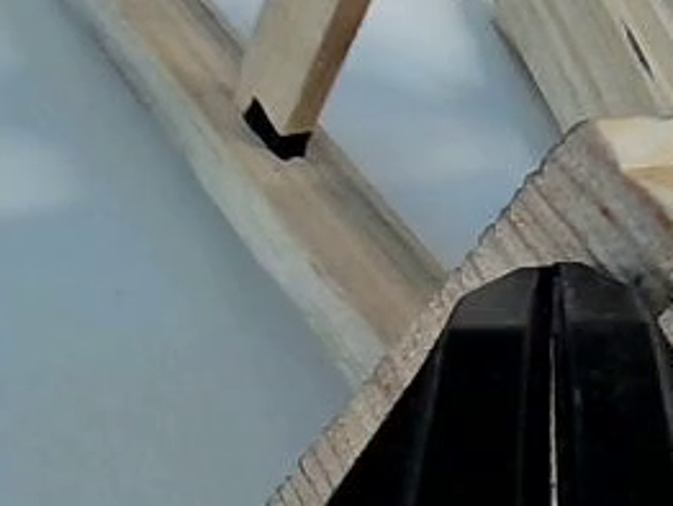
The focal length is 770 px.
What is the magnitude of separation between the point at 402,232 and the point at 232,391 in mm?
57

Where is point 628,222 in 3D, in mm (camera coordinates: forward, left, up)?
(87, -34, 4)

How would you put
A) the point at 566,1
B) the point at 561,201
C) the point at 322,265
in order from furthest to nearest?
the point at 322,265 > the point at 566,1 > the point at 561,201

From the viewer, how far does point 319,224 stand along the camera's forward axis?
0.673 ft

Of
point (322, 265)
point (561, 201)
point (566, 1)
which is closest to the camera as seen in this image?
point (561, 201)

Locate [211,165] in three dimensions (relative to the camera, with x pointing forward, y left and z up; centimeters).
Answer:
(22.0, 3.1, 2.3)

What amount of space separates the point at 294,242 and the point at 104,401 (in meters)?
0.054

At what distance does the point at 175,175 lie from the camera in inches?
9.06

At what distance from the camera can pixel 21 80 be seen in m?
0.236

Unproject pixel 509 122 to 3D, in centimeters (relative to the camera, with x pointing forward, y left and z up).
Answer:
(30.2, -6.8, 5.2)

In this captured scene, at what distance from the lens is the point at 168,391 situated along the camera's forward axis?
0.618 feet

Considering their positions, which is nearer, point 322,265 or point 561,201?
point 561,201

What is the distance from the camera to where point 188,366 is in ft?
0.636

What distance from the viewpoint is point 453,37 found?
328 millimetres

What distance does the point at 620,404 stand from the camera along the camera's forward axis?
6.4cm

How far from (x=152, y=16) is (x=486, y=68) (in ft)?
0.450

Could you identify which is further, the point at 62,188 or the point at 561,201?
the point at 62,188

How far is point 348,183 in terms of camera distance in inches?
8.40

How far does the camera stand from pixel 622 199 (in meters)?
0.087

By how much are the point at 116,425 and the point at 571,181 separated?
0.122 meters

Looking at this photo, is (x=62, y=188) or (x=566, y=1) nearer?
(x=566, y=1)
